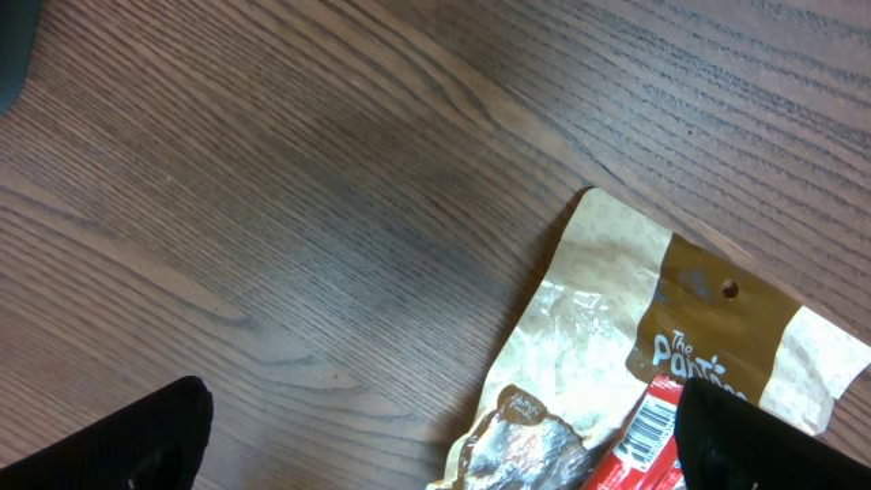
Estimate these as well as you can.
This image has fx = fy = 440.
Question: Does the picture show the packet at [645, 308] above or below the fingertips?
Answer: Above.

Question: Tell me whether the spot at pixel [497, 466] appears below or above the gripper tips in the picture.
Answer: Below.

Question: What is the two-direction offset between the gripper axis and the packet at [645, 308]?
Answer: Right: 3.5 inches; down: 1.3 inches.

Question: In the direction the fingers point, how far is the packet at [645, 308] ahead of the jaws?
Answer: ~3.4 inches.

